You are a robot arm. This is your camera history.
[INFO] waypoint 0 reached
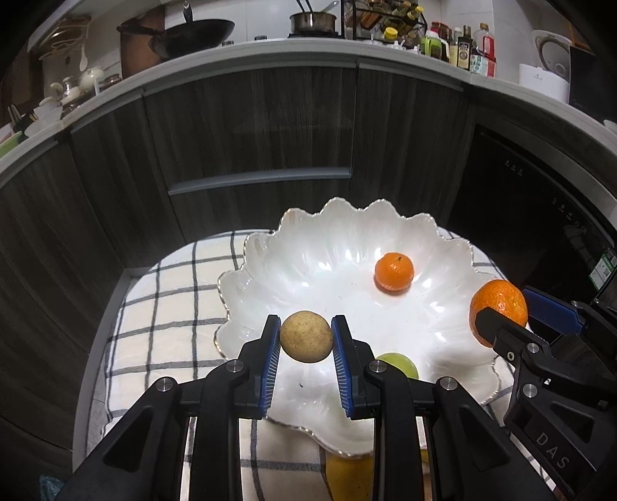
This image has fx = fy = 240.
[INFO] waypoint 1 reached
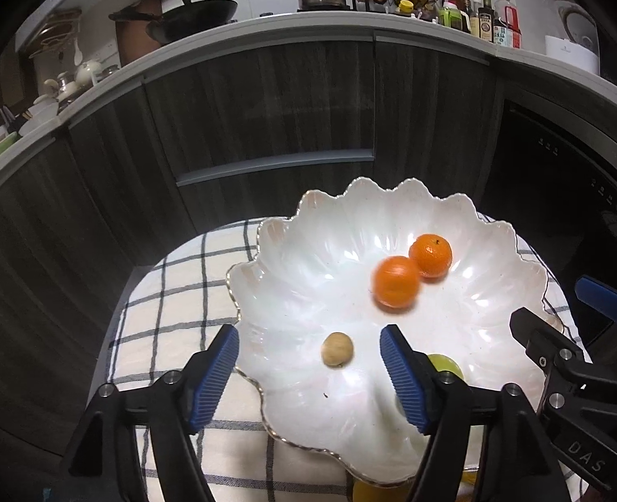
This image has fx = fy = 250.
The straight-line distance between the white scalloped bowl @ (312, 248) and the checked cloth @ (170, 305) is 17.9 cm.
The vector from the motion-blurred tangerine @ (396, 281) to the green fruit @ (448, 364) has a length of 8.5 cm.
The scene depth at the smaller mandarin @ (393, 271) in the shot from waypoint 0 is 25.6 cm.
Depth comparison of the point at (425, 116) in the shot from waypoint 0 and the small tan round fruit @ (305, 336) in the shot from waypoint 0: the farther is the point at (425, 116) in the shot from waypoint 0.
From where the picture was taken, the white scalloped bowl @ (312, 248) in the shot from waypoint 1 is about 25.9 cm away.
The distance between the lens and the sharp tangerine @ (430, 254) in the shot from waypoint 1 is 22.3 cm.
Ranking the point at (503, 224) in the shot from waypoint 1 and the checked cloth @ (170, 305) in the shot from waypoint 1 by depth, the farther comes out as the checked cloth @ (170, 305) in the shot from waypoint 1.
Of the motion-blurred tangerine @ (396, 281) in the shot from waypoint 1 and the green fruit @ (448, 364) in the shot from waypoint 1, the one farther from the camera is the motion-blurred tangerine.
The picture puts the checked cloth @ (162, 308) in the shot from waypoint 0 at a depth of 26.6 cm.
